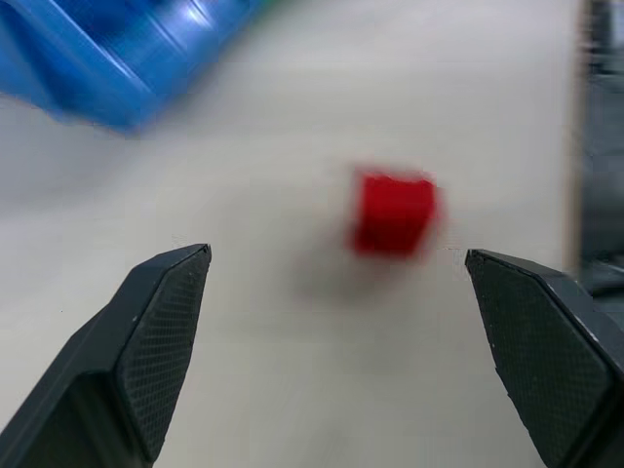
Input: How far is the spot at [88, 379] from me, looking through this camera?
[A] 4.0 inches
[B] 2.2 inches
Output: [B]
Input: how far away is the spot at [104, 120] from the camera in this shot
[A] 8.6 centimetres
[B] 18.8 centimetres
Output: [B]
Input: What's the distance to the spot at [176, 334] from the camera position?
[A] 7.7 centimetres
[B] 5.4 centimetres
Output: [A]
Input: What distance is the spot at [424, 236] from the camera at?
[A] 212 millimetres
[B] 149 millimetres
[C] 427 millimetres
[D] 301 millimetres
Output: [B]
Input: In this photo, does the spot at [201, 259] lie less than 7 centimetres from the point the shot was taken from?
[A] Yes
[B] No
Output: [B]
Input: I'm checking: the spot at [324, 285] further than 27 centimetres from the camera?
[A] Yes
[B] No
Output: [B]
